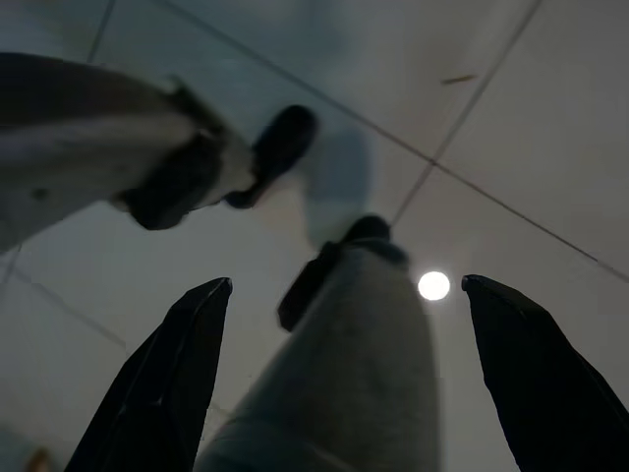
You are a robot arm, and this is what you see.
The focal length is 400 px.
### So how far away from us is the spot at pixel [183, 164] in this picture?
Its depth is about 27.2 centimeters.

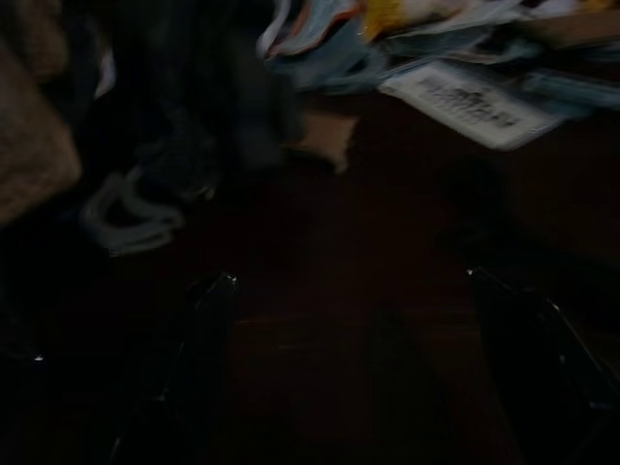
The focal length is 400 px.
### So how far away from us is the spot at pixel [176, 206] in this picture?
Its depth is about 21.4 centimeters.

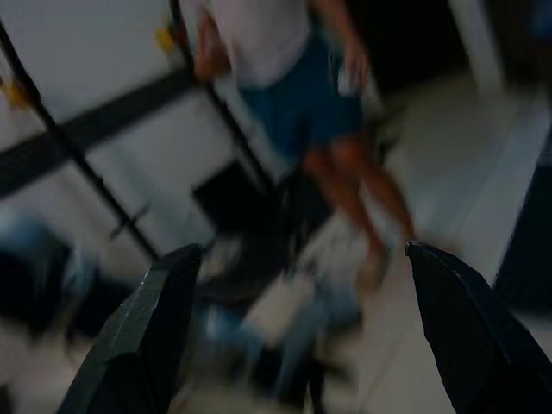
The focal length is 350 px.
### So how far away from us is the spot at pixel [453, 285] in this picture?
Its depth is about 8.5 centimeters.

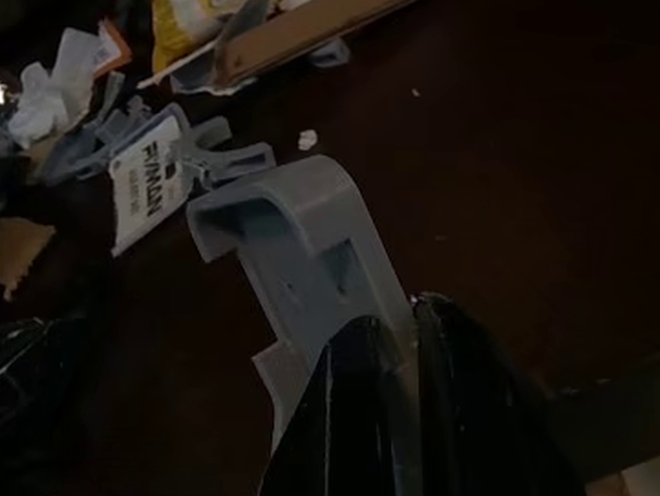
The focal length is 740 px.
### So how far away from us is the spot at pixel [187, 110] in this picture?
Its depth is about 43.1 centimeters.

